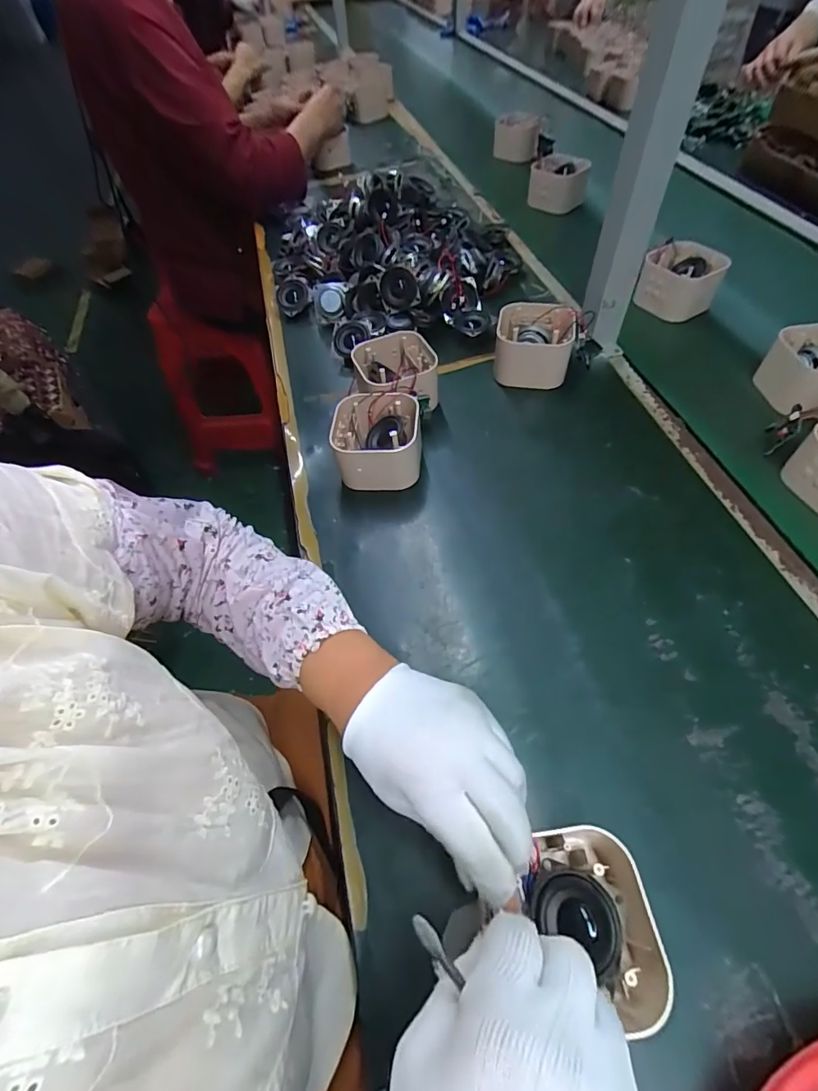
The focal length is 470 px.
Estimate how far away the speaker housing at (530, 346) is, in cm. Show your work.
Edges: (535, 302), (535, 390)
Real size ≈ 10.6 cm
Size in pixels = 390 − 302 = 88 px
Distance from the camera = focal length × real size ÷ size in pixels = 470 × 10.6 ÷ 88 = 56.6 cm
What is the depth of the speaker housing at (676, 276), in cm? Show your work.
Edges: (697, 242), (658, 319)
Real size ≈ 11.8 cm
Size in pixels = √((697 − 658)² + (319 − 242)²) = 86 px
Distance from the camera = focal length × real size ÷ size in pixels = 470 × 11.8 ÷ 86 = 64.5 cm
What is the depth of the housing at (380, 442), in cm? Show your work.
Edges: (375, 393), (375, 492)
Real size ≈ 10.7 cm
Size in pixels = 492 − 393 = 99 px
Distance from the camera = focal length × real size ÷ size in pixels = 470 × 10.7 ÷ 99 = 50.8 cm
